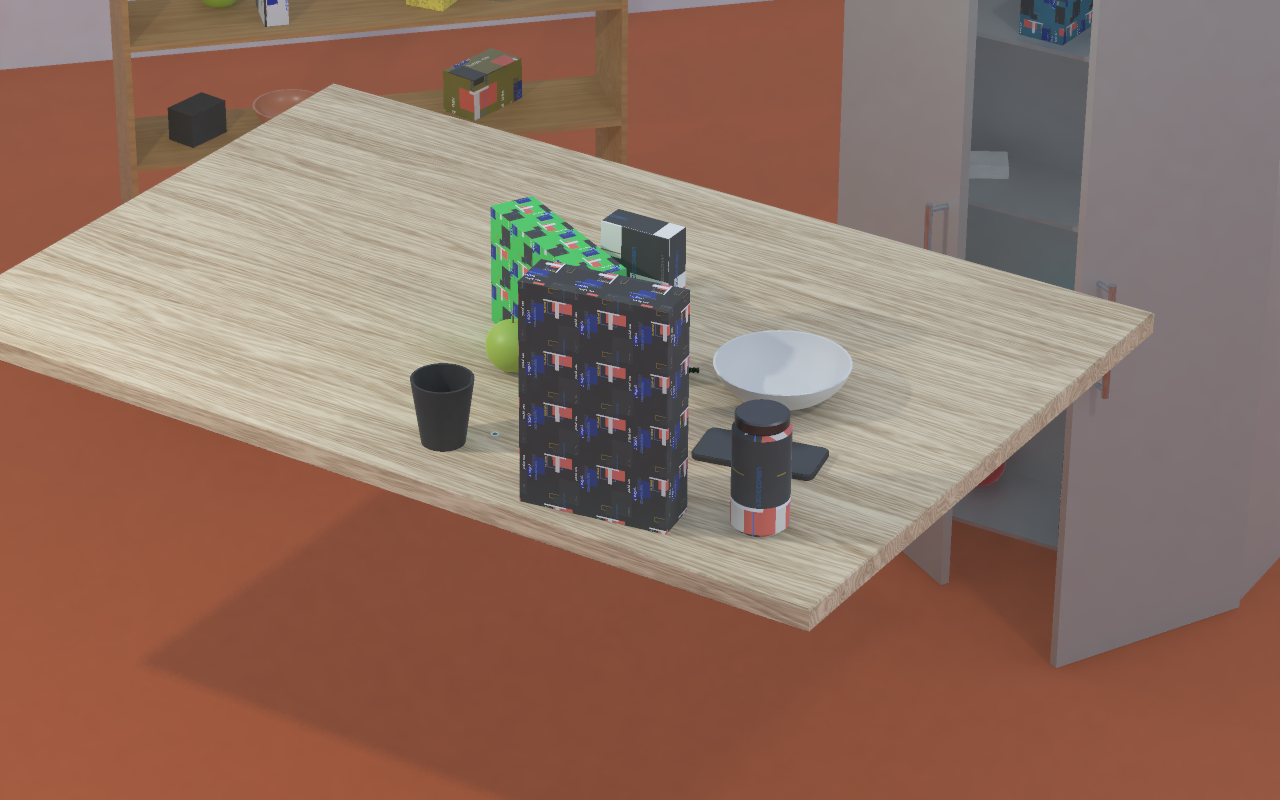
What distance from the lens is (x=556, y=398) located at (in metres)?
4.507

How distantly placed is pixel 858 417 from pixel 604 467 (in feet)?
1.289

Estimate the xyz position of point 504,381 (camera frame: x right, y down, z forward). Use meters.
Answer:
(-0.162, -0.022, 4.845)

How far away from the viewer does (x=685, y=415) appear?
4.508 m

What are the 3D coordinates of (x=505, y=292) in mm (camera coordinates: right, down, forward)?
(-164, -131, 4929)

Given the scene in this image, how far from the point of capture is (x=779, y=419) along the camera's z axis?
14.651 ft

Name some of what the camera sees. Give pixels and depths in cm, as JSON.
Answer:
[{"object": "cup", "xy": [442, 404], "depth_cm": 465.3}, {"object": "box", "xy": [603, 395], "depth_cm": 447.9}]

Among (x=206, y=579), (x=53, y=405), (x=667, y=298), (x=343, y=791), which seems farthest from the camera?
(x=53, y=405)

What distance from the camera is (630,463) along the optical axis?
14.779 ft

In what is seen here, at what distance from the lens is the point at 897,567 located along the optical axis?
230.80 inches

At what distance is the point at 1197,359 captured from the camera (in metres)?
5.509

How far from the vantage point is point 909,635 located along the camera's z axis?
18.697 ft

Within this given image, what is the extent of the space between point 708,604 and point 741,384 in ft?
3.254

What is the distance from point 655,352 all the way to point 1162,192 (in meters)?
1.159

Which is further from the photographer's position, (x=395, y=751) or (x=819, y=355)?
(x=395, y=751)

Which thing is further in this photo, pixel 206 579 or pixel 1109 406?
pixel 206 579

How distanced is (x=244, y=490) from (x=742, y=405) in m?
1.711

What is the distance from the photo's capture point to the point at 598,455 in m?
4.518
